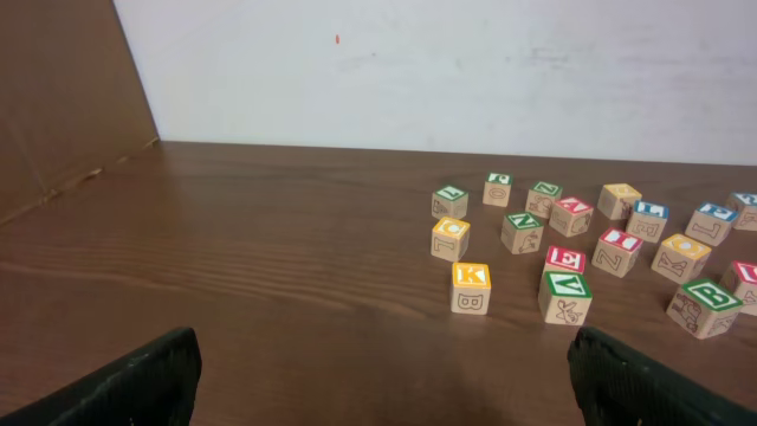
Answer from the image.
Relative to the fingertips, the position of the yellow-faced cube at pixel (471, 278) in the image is higher.
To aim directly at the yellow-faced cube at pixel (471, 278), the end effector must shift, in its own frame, down.
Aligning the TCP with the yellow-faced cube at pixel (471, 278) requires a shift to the right.
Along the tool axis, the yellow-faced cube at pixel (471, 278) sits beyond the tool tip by 18.7 centimetres.
